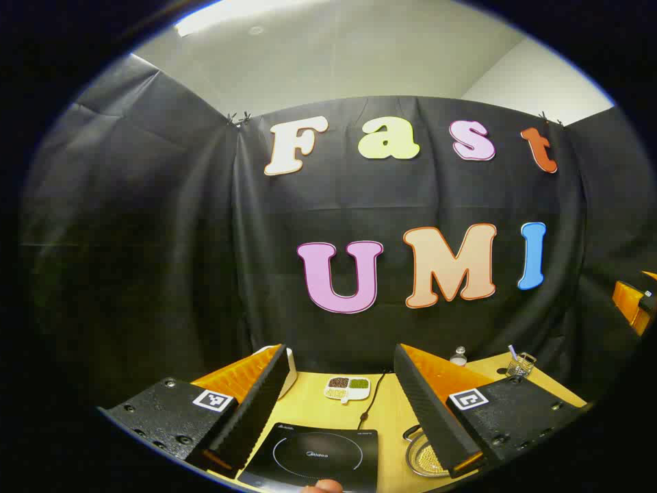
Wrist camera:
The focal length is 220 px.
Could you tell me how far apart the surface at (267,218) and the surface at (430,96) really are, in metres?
about 1.003 metres
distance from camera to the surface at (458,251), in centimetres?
about 68.3 centimetres
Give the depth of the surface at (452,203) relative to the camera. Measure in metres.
about 0.694 metres
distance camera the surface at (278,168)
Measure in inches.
about 33.3 inches
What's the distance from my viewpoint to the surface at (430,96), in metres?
about 0.724 metres
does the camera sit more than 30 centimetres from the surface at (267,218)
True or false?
true
